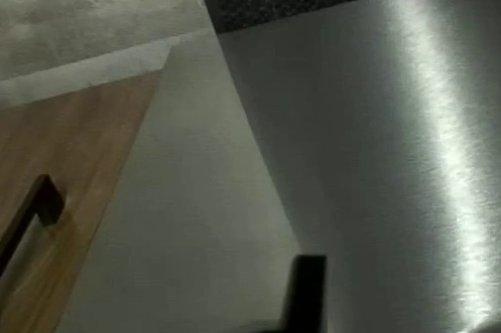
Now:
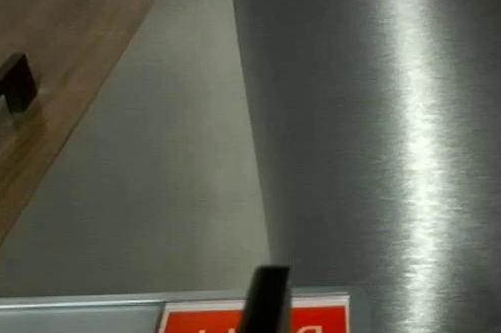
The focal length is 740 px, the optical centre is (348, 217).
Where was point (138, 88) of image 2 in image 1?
[144, 185]
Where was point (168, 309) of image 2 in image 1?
out of view
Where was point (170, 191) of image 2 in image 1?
[176, 276]
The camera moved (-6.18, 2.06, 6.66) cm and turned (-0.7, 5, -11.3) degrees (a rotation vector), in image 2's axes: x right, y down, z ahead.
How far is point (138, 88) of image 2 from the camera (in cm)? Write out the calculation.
Same point in image 1: (144, 185)
Lens distortion: small
With the camera's turn undone = (144, 185) rotated by (0.7, -5, 11.3) degrees = (84, 128)
Disparity in x = 84 - 138 = -54 px
Pixels from centre = 84 - 348 = -264 px
Depth = (focal length * move right - pixels from centre * move ahead) / disparity = (740 * (-6.18) - (-264) * 6.66) / (-54) = (-4573.2 - (-1758.24)) / (-54) = -2814.96 / (-54) = 52.1 cm
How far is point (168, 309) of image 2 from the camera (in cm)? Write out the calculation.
Same point in image 1: out of view, so can't triangulate
Depth: about 31.5 cm
